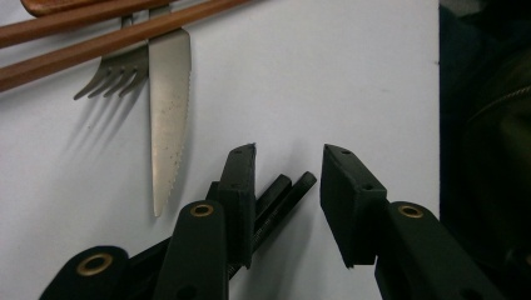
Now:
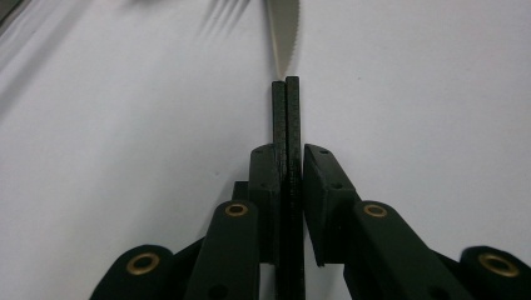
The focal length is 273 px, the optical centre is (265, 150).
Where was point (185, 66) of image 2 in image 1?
[44, 195]
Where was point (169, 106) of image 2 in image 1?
[12, 255]
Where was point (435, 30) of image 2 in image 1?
[335, 136]
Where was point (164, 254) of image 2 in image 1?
on the gripper
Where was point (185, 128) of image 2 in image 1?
[32, 285]
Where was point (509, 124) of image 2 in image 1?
hidden
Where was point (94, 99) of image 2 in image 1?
out of view
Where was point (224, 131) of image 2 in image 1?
hidden
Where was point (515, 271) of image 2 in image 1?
on the gripper
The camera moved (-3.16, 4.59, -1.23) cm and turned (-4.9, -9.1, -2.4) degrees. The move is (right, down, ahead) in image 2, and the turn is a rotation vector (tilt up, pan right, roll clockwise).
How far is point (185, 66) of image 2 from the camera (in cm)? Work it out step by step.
Same point in image 1: (44, 195)
Lens distortion: small
Without the rotation = (44, 195) rotated by (4.9, 9.1, 2.4) degrees = (109, 160)
Parallax in y = 160 - 66 = 94 px
Pixels from centre = 160 - 150 = 10 px
Depth = (focal length · move down - pixels from centre · move ahead) / parallax = (273 · 4.59 - 10 · (-1.23)) / 94 = (1253.07 - (-12.3)) / 94 = 1265.37 / 94 = 13.5 cm
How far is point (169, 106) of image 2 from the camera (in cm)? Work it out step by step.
Same point in image 1: (12, 255)
Lens distortion: small
Without the rotation = (12, 255) rotated by (4.9, 9.1, 2.4) degrees = (85, 210)
Parallax in y = 210 - 106 = 104 px
Pixels from centre = 210 - 150 = 60 px
Depth = (focal length · move down - pixels from centre · move ahead) / parallax = (273 · 4.59 - 60 · (-1.23)) / 104 = (1253.07 - (-73.8)) / 104 = 1326.87 / 104 = 12.8 cm
